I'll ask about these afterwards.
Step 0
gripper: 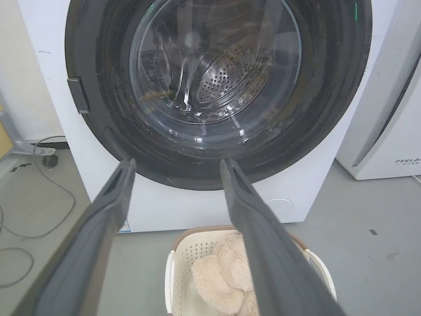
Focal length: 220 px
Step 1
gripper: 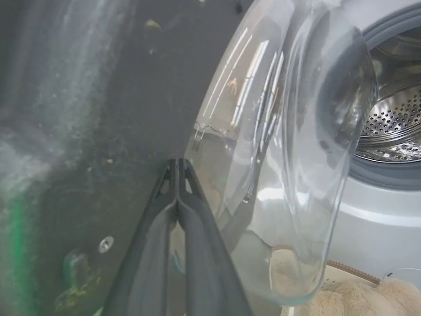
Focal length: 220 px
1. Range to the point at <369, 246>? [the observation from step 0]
Estimated at 685 mm.
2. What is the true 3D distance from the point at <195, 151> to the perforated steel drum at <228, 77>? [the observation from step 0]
I get 169 mm.
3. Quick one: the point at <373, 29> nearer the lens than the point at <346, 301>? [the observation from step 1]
Yes.
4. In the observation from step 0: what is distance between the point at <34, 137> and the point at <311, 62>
About 1174 mm, straight-line.
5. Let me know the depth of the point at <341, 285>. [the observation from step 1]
The point at <341, 285> sits about 504 mm away.
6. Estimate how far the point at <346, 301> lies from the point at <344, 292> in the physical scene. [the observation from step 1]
About 27 mm apart.
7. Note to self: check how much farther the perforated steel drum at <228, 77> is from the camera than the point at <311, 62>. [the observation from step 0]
Just about 70 mm.
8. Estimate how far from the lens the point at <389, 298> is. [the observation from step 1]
Around 449 mm.
